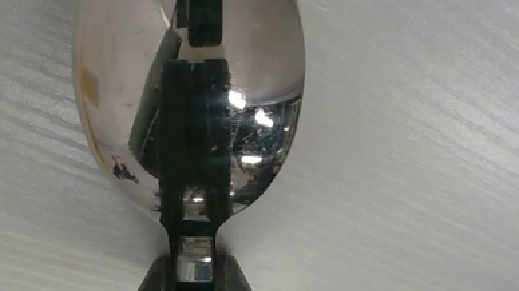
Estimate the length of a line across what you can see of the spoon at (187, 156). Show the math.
Physical size ≈ 3.9 cm
Endpoints: (95, 156), (285, 156)
Apparent size = 285 − 95 = 190 px
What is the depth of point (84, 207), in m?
0.13
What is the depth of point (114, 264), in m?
0.15
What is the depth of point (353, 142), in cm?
12.3
